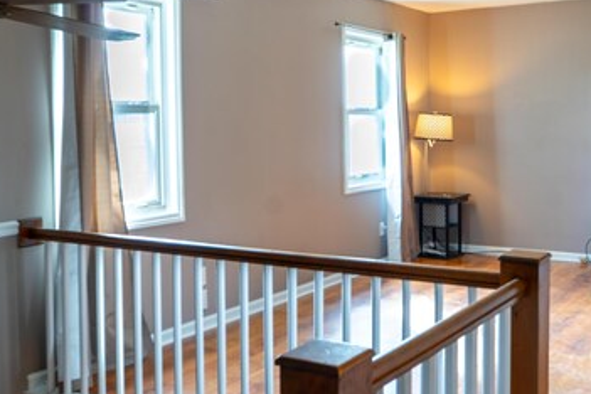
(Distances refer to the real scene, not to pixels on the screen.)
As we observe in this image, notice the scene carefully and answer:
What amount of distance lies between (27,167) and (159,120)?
2.92 ft

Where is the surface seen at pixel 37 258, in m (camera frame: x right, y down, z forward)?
(-1.21, 0.28, 3.57)

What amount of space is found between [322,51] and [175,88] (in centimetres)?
154

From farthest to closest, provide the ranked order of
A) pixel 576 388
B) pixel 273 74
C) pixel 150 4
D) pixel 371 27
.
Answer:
1. pixel 371 27
2. pixel 273 74
3. pixel 150 4
4. pixel 576 388

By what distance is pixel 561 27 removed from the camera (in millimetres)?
6151

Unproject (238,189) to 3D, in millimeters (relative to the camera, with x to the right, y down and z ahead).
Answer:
(-361, -53, 4659)

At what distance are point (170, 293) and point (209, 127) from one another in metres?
1.01

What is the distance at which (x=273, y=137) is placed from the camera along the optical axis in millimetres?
4931

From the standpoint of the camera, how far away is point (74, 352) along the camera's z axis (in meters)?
3.56

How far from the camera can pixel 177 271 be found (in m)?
2.95

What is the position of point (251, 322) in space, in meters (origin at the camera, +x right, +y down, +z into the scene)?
(-0.26, 0.77, 4.57)

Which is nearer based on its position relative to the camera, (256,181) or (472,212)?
(256,181)

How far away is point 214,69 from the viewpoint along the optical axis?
442 cm

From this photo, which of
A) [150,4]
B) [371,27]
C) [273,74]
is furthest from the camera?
[371,27]

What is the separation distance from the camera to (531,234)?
654cm

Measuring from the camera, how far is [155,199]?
4.25 m

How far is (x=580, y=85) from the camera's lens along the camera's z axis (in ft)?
20.1

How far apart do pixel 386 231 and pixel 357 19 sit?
1.84 meters

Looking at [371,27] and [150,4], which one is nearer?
[150,4]

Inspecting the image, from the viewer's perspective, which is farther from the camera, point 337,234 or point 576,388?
point 337,234

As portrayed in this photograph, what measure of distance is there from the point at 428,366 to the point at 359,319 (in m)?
3.05

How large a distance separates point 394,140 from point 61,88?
3.23m

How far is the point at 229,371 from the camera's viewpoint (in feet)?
12.4
